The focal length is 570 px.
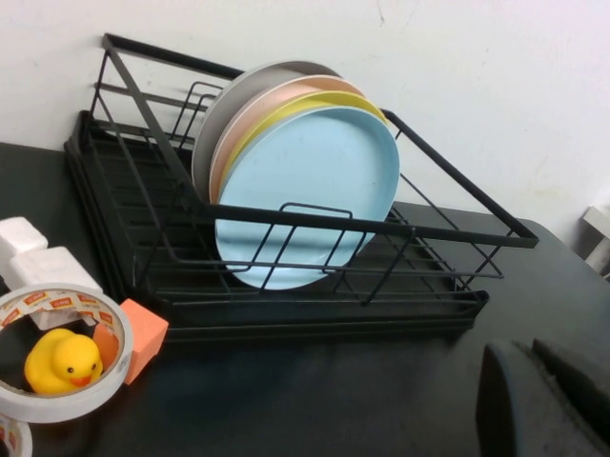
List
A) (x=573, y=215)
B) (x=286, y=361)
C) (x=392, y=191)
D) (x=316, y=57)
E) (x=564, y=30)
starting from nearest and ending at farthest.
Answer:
(x=286, y=361) → (x=392, y=191) → (x=316, y=57) → (x=564, y=30) → (x=573, y=215)

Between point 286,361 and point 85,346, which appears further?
point 286,361

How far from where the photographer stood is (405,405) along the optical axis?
0.509 m

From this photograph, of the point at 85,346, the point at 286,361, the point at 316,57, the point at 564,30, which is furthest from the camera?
the point at 564,30

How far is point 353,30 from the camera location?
717 millimetres

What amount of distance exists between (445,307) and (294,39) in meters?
0.365

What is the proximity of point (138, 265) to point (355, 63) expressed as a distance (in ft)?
1.388

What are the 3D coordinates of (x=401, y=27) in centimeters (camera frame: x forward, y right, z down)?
(74.7, 12.9, -27.1)

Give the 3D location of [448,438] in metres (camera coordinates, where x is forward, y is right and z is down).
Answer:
(0.497, 0.126, 0.173)

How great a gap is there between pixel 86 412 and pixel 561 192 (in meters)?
1.089

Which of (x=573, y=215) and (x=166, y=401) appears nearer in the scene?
(x=166, y=401)

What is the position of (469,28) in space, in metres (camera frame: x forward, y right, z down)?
(0.802, 0.232, -0.289)

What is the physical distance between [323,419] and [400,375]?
0.389 feet

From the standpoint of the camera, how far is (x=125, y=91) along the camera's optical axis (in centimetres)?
62.7

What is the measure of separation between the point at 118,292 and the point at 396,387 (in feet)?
0.843

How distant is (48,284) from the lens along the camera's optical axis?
0.380 m

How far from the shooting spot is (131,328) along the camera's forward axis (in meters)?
0.373

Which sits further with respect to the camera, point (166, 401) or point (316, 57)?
point (316, 57)

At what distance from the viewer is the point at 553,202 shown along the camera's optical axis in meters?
1.192

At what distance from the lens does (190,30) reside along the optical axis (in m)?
0.619

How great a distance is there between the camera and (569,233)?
1.308 meters

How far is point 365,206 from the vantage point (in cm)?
60.2

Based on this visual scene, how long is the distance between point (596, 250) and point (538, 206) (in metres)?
0.299
